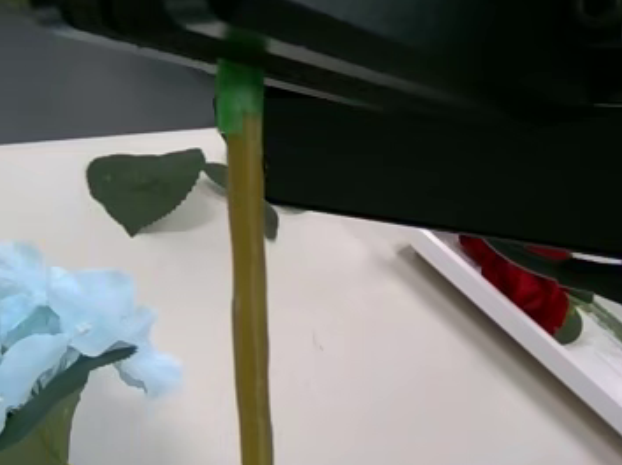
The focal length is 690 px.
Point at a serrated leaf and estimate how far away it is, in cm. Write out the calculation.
Pixel: (134, 193)
Opposite edges: (93, 197), (190, 190)
Size in pixels = sqrt((190 - 93)^2 + (197 - 190)^2) = 97 px
Actual size: about 7.0 cm
Distance = focal length * actual size / size in pixels = 690 * 7.0 / 97 = 49.8 cm
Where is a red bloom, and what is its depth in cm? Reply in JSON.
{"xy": [549, 306], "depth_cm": 64.0}
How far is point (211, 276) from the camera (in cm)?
50.5
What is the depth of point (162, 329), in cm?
43.9
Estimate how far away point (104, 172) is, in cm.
52.5
